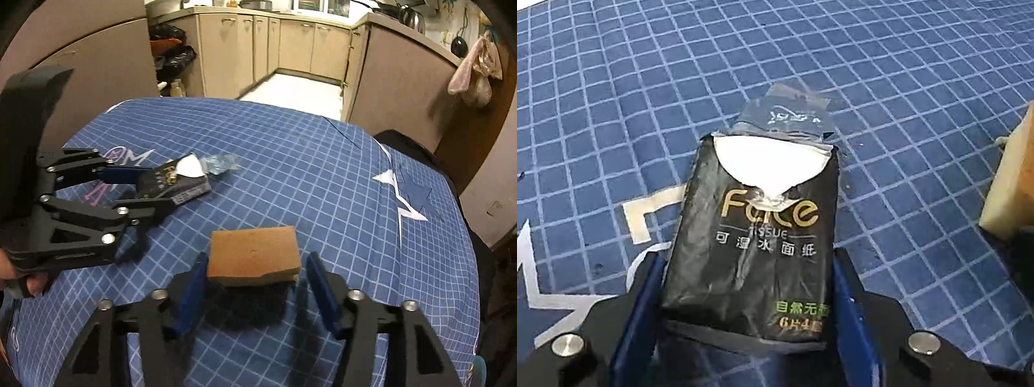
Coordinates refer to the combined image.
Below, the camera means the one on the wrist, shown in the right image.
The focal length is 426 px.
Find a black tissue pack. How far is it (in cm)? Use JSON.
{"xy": [757, 233], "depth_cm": 11.8}
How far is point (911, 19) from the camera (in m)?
0.218
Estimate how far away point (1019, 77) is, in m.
0.193
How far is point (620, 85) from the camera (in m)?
0.180
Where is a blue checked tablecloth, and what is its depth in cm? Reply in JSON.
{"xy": [534, 120], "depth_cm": 16.9}
